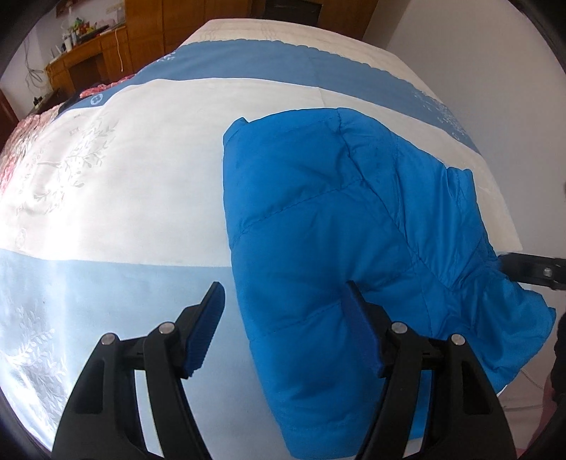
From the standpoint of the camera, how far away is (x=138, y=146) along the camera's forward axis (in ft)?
0.674

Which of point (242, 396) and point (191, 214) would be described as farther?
point (191, 214)

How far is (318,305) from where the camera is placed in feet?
0.359

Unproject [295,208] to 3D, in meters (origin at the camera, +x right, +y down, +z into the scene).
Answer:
(0.007, -0.013, 0.123)

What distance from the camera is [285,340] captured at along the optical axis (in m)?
0.102

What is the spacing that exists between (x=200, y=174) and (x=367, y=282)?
7.12 inches

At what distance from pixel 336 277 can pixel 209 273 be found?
0.102 meters

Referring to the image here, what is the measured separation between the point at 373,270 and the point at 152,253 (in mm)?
173

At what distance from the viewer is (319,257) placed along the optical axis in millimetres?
116

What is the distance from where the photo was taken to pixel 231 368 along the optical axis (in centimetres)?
13.7

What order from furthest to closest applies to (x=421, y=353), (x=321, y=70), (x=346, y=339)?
(x=321, y=70) > (x=346, y=339) > (x=421, y=353)

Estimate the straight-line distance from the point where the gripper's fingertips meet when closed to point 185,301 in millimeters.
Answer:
82

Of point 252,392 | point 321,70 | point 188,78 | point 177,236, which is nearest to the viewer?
point 252,392

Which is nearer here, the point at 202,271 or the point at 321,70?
the point at 202,271

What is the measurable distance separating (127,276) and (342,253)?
0.174m

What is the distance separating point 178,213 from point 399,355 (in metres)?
0.193

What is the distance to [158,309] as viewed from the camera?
144 mm

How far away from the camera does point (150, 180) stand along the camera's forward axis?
19.0 centimetres

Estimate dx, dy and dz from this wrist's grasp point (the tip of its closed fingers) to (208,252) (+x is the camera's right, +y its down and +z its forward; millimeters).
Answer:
(-62, -17, 42)

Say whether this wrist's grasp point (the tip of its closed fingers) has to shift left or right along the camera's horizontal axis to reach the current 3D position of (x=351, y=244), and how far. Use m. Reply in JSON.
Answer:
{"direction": "right", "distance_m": 0.039}

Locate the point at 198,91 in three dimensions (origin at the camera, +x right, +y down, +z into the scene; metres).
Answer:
(-0.133, -0.218, 0.266)

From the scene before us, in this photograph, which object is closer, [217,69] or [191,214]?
[191,214]

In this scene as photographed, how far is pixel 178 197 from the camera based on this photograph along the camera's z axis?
0.618 ft

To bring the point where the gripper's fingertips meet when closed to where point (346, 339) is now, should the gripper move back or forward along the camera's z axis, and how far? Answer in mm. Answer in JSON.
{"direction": "back", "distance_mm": 28}

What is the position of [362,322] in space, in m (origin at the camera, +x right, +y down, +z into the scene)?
(0.033, 0.038, 0.081)

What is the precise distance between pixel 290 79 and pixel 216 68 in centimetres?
14.5

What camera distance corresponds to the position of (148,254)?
16.0 cm
